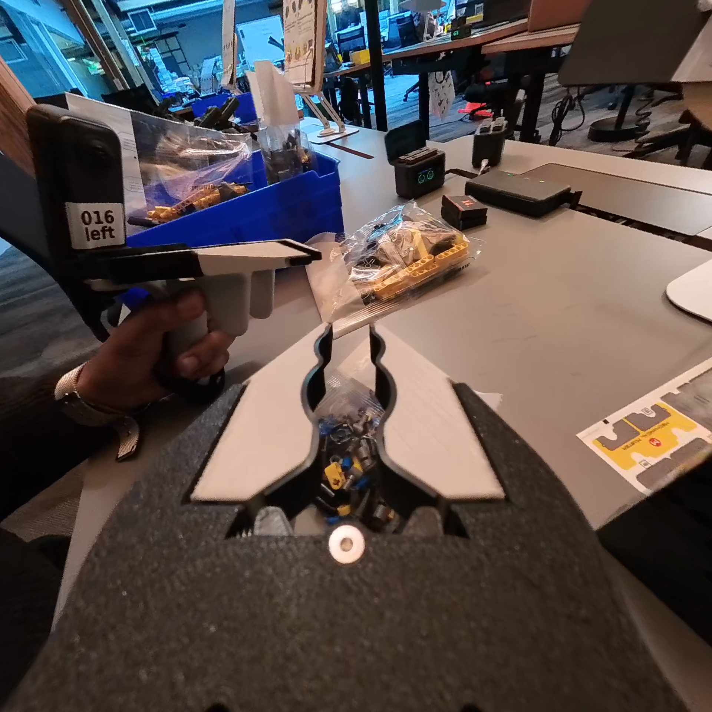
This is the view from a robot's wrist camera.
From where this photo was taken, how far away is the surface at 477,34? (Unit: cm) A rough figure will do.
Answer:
174
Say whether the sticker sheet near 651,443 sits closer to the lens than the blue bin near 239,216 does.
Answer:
yes
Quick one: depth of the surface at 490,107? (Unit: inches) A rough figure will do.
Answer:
97
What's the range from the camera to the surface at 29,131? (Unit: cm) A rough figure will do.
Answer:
17
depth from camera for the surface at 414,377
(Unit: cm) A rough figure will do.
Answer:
10
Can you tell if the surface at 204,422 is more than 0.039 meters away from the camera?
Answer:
yes
